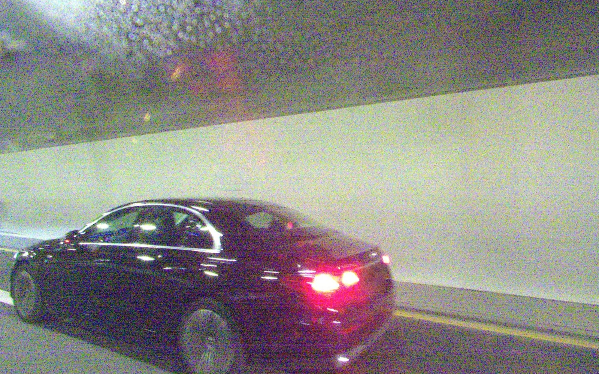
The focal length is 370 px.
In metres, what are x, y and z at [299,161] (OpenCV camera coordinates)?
(-0.01, -0.49, 7.53)

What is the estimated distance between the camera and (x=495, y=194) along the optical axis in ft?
19.4

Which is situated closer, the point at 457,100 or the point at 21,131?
the point at 457,100

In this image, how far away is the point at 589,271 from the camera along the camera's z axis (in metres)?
5.23

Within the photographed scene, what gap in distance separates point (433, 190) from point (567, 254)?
1.98m

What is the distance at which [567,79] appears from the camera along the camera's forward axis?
530 centimetres

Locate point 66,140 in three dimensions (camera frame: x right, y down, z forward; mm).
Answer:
(-7330, -1418, 11187)

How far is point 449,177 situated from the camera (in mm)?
6220

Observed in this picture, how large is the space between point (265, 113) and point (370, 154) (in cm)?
233

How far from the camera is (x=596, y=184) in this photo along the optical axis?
535 centimetres

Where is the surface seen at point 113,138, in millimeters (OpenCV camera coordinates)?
(-5265, -1317, 10125)

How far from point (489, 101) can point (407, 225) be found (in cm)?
224

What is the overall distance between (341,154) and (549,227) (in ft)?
11.1

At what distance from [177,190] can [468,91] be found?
22.5 ft

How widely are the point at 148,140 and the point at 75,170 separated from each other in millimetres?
3797

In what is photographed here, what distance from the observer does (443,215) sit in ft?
20.4

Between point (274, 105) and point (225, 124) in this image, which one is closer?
point (274, 105)

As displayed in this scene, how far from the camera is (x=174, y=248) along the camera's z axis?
317 centimetres

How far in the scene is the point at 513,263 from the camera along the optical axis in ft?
18.5

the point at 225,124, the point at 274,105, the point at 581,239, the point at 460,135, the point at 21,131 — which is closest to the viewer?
the point at 581,239

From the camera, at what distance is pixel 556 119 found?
5486 mm

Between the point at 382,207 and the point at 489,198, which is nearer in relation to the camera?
the point at 489,198

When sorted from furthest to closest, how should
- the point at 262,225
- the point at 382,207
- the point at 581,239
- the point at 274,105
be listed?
the point at 274,105 > the point at 382,207 > the point at 581,239 > the point at 262,225
